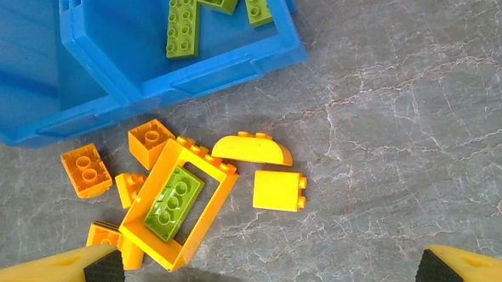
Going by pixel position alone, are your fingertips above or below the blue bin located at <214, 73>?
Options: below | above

below

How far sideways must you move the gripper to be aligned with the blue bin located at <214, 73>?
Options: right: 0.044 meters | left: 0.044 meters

left: 0.044 meters

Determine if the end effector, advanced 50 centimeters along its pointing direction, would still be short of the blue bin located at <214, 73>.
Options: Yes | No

No

